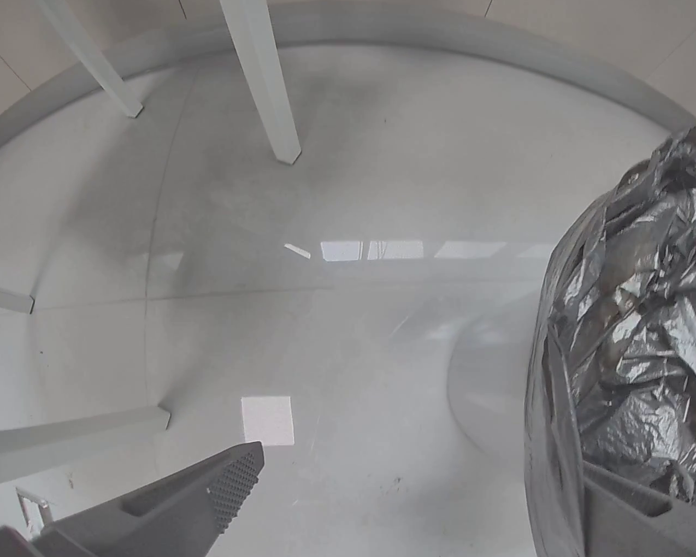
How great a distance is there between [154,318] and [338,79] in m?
0.433

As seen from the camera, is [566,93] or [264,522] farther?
[566,93]

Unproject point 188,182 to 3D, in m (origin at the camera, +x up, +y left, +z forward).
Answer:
(0.134, 0.220, 0.363)

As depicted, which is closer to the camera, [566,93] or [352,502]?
[352,502]

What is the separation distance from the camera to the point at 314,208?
1.153 feet

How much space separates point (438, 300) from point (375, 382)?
0.119 meters

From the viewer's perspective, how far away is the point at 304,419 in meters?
0.284

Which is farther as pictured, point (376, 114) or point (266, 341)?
point (376, 114)

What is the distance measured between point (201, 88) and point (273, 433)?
0.528 meters

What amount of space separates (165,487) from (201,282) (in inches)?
12.15

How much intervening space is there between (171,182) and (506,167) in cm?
48.2

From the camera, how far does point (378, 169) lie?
1.201ft

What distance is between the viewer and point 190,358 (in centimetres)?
30.4

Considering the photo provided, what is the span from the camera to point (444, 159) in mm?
373

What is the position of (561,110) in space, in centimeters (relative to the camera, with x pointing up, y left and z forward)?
(34.2, -39.5, 41.4)

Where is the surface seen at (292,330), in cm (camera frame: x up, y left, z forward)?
(-5.7, 6.2, 31.1)

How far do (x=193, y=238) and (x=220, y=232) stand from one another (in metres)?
0.038

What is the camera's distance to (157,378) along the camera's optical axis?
0.297m

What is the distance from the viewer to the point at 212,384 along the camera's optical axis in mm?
295

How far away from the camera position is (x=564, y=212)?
36.0cm

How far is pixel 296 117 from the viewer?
0.389 meters
